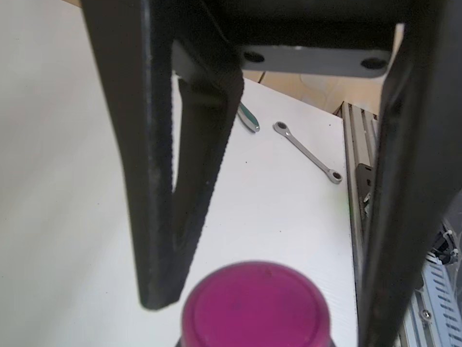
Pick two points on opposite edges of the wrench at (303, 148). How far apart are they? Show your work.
Physical size ≈ 13.9 cm
Opposite edges: (275, 122), (340, 181)
Size in pixels = √((340 − 275)² + (181 − 122)²) = 88 px
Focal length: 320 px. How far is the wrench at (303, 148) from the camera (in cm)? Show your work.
Depth = focal length × physical size ÷ size in pixels = 320 × 13.9 ÷ 88 = 50.5 cm
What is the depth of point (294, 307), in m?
0.073
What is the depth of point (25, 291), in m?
0.248
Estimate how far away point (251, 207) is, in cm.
38.6
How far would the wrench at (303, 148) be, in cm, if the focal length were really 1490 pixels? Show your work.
Depth = focal length × physical size ÷ size in pixels = 1490 × 13.9 ÷ 88 = 235.4 cm
